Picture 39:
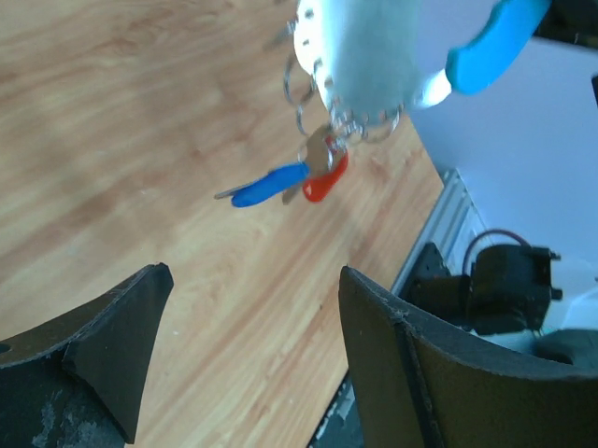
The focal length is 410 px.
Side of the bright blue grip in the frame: right.
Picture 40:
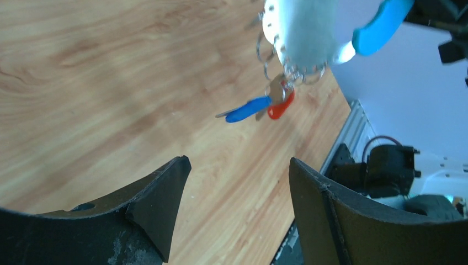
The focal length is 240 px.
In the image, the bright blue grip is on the right.
